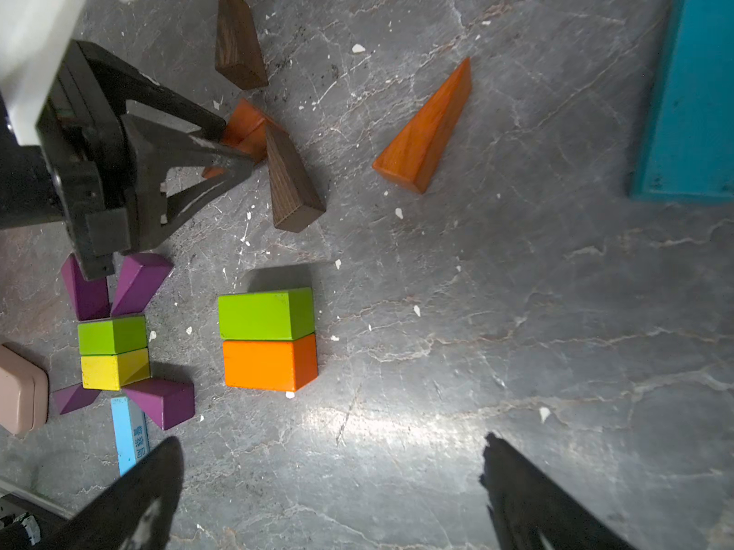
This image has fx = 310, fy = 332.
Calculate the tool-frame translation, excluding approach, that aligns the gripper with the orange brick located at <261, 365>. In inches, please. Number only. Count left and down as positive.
[2.0, 2.0]
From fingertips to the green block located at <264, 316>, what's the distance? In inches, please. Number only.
4.6
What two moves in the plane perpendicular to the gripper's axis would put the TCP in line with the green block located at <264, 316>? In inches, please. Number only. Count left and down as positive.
[1.9, 0.9]
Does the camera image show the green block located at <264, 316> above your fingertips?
yes
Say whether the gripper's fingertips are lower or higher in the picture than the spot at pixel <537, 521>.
higher
